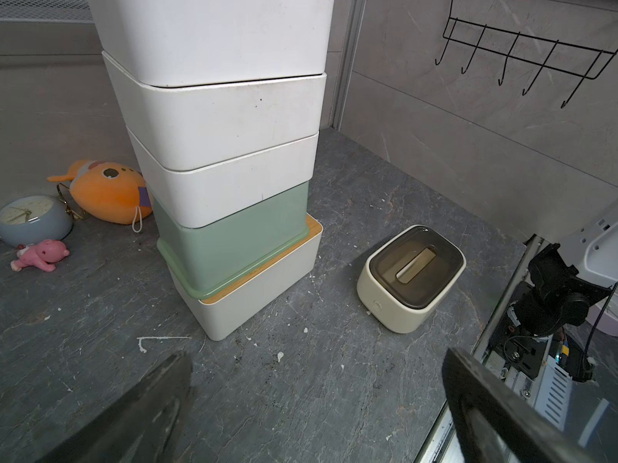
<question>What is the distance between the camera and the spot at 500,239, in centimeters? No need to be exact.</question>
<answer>approximately 62 cm</answer>
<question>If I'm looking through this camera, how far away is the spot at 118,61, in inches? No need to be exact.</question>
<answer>approximately 8 in</answer>
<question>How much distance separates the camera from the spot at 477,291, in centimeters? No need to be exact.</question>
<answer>approximately 50 cm</answer>
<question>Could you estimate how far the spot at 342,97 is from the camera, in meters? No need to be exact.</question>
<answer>approximately 0.94 m</answer>
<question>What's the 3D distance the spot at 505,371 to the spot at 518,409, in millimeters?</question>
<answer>approximately 453 mm</answer>
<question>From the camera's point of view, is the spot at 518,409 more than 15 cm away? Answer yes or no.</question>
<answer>no</answer>
